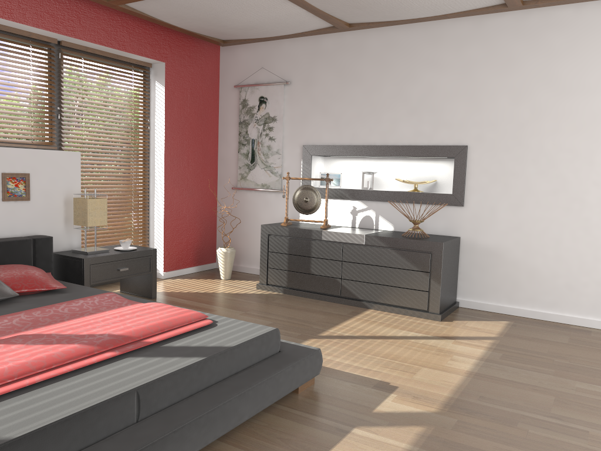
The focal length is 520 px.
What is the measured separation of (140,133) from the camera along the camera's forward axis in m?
5.10

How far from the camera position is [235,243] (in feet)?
18.7

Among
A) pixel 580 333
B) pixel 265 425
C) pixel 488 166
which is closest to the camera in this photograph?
pixel 265 425

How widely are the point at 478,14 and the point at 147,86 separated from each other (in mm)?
3041

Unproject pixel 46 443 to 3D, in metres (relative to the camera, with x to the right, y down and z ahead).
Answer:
(-0.76, 0.65, 1.55)

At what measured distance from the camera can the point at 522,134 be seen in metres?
4.13

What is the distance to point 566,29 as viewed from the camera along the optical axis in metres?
3.92

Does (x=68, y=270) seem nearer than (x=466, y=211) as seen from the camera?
Yes

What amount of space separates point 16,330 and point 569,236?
3.75 metres

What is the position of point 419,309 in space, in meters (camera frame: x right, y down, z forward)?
(0.94, 0.66, 4.10)

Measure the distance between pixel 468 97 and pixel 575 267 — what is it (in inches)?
62.9

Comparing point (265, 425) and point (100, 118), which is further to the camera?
point (100, 118)

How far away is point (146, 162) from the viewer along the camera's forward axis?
201 inches

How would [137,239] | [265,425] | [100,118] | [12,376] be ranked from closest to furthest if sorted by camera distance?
1. [12,376]
2. [265,425]
3. [100,118]
4. [137,239]

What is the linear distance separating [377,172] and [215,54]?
2201mm

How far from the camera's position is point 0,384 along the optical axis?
1.77 m

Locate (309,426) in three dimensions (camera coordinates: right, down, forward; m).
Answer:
(0.04, 0.87, 2.26)

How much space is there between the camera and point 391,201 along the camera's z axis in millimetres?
4712

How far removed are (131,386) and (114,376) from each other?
126 millimetres

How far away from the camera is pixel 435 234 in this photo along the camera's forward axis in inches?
179

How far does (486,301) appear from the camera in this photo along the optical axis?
14.3ft

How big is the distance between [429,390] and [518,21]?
3.01 metres

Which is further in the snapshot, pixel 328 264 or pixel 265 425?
pixel 328 264
